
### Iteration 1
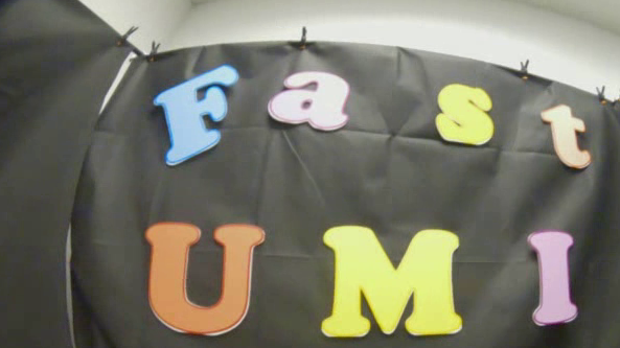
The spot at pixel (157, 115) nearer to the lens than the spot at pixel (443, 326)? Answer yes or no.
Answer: no
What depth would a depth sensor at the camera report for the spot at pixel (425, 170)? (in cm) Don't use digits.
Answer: ninety-three centimetres
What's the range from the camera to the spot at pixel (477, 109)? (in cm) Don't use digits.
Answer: one hundred four centimetres

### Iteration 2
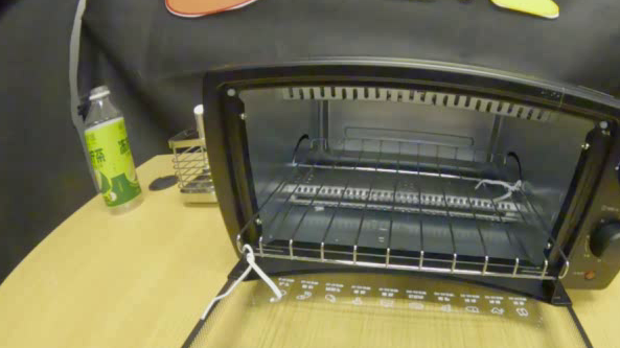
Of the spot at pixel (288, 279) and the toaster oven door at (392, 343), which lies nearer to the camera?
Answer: the toaster oven door at (392, 343)
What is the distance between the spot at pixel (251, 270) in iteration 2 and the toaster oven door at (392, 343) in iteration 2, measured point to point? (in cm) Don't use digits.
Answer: twelve centimetres
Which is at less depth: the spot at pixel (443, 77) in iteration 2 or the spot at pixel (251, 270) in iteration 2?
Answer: the spot at pixel (443, 77) in iteration 2
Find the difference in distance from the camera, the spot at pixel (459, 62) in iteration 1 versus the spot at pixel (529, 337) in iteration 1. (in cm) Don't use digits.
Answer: fifty-two centimetres
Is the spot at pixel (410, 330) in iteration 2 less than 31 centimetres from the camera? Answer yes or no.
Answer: yes
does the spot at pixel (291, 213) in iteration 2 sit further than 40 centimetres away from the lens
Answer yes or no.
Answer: no
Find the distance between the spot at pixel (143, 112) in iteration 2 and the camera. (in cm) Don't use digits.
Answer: sixty-nine centimetres
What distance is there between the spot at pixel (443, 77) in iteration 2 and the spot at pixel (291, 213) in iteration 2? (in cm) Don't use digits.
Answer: eighteen centimetres
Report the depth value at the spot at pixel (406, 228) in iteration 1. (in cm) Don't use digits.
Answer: eighty-four centimetres
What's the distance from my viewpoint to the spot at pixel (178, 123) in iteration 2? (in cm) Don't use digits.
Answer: sixty-nine centimetres
